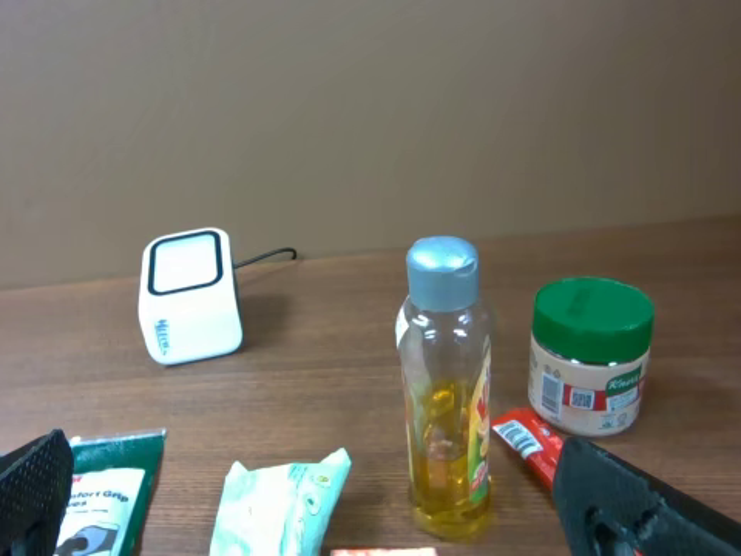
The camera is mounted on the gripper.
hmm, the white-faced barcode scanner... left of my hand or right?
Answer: Left
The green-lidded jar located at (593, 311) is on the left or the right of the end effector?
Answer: Right
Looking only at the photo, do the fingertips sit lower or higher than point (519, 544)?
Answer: Higher
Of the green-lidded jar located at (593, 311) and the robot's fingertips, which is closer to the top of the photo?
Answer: The green-lidded jar located at (593, 311)
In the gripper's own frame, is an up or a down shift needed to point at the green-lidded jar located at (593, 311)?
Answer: Down
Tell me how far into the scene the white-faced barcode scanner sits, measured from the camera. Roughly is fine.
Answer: 0.45 meters
